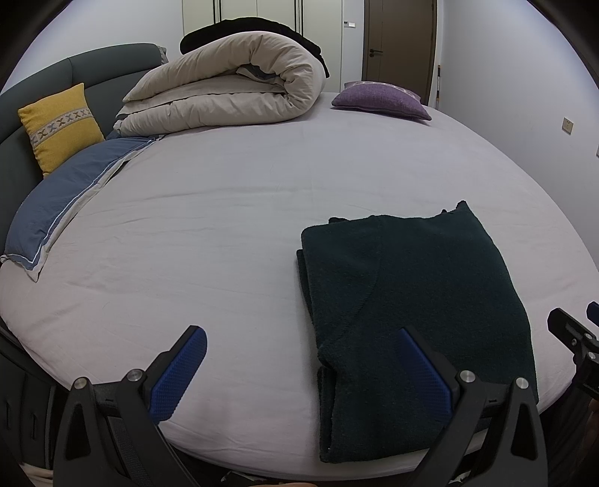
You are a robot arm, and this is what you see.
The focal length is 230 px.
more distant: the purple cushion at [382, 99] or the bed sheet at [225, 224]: The purple cushion.
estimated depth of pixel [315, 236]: 25.0 centimeters.
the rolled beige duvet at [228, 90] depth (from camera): 62.1 centimeters.
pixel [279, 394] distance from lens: 16.4 centimeters.
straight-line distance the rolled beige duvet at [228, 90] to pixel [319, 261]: 76.4 centimeters.
